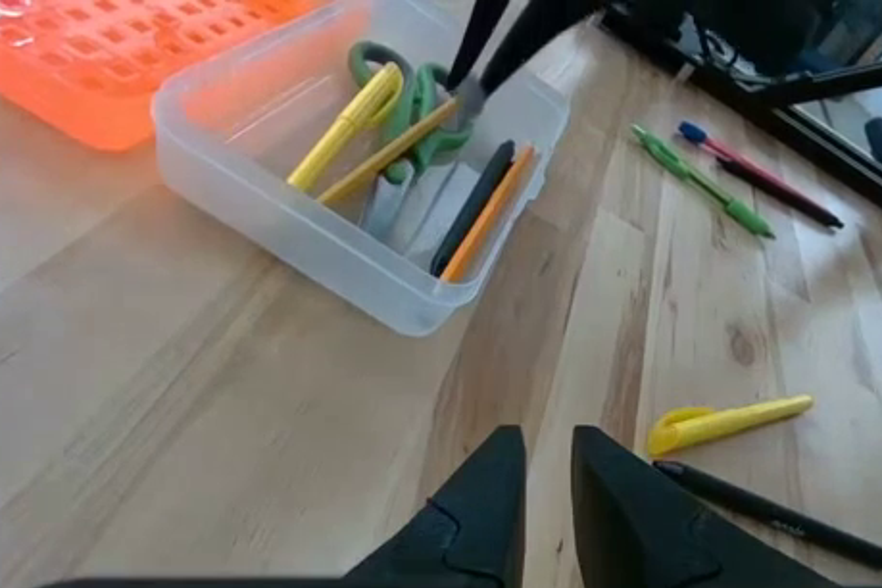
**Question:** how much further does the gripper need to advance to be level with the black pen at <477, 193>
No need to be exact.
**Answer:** About 227 millimetres.

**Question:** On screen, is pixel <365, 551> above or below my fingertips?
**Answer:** Below.

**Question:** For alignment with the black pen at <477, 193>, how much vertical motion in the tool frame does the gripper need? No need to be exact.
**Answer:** Up: 23 millimetres.

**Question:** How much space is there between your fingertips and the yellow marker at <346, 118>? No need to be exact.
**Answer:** About 234 millimetres.

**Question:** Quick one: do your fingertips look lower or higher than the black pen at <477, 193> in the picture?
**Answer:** Lower.

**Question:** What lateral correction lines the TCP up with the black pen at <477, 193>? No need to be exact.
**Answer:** Left: 21 millimetres.

